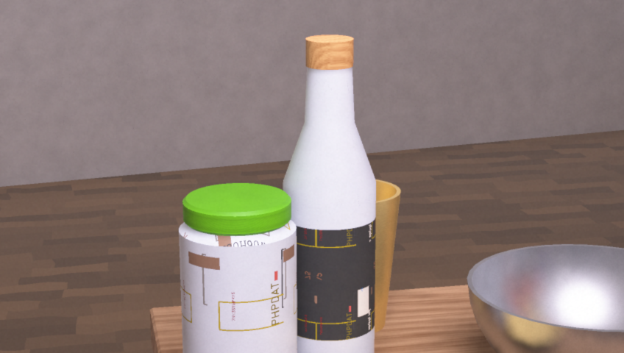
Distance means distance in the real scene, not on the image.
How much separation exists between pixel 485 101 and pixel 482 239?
1.03 m

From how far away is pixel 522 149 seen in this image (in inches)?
163.12

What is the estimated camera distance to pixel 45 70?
3.70m

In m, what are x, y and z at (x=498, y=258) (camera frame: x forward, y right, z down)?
(0.900, 0.132, 0.058)

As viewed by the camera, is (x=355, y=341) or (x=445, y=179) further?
(x=445, y=179)

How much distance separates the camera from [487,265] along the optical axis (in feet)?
2.92

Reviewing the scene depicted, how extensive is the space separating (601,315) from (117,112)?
301.0cm

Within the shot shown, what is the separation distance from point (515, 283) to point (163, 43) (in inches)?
117.31

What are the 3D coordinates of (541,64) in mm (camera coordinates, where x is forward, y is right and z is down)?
(4230, 763, -373)

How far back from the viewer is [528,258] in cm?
91.5

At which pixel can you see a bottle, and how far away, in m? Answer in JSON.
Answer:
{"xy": [332, 209], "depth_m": 0.793}

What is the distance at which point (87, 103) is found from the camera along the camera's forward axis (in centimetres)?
376.3

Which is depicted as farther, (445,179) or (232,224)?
(445,179)

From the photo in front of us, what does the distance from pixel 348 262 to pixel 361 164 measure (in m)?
0.06

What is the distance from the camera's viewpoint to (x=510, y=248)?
3.19 metres

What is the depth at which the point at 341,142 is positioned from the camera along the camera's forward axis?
794 millimetres

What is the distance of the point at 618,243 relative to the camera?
3.22 metres
